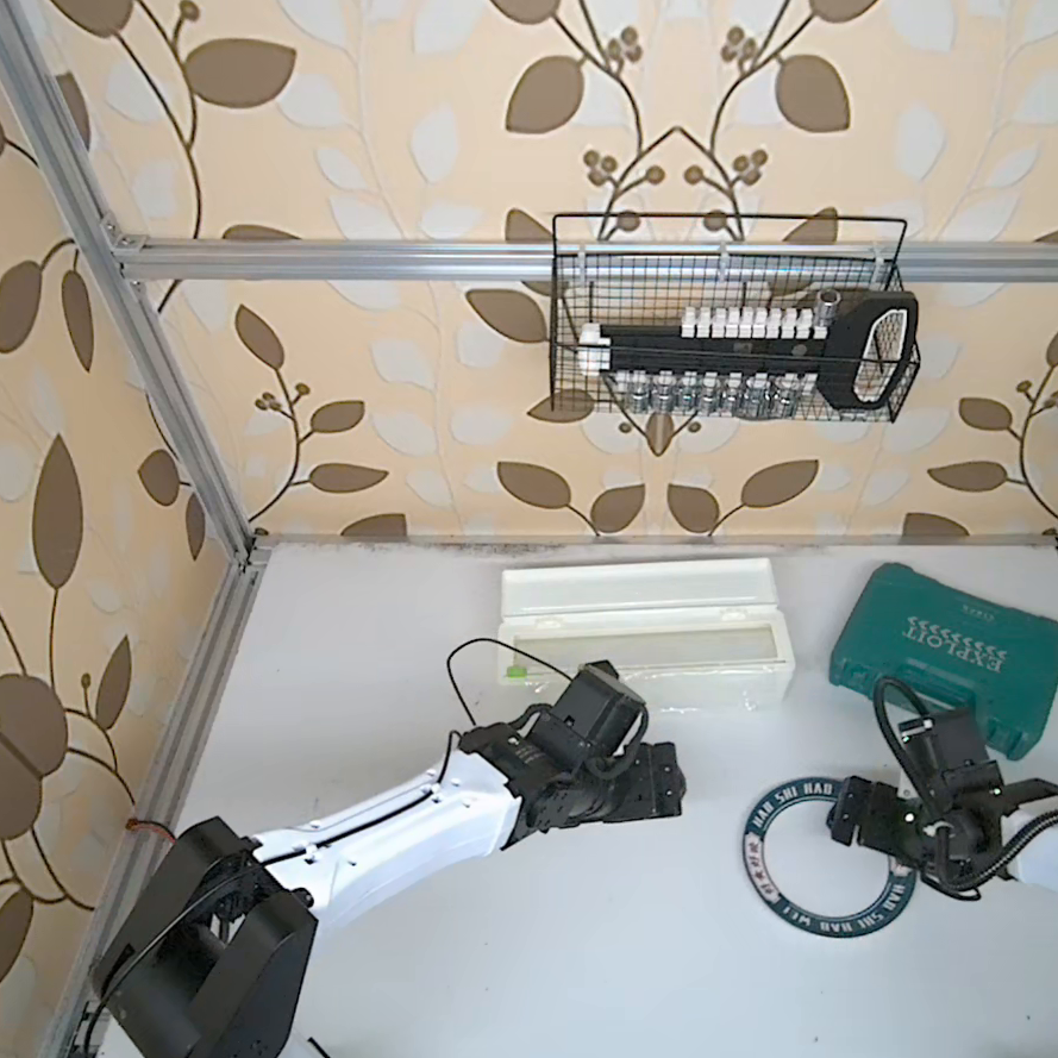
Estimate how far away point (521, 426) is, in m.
1.114
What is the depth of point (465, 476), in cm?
118.8
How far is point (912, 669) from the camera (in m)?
1.036
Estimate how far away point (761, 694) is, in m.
1.014
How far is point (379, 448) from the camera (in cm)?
114.3
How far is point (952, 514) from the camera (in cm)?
124.0
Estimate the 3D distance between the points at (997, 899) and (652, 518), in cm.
68.9
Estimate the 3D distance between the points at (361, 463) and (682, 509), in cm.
44.1
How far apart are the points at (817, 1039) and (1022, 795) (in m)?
0.321
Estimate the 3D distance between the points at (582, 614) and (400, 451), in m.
0.341
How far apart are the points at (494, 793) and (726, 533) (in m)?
0.763
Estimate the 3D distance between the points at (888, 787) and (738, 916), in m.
0.201
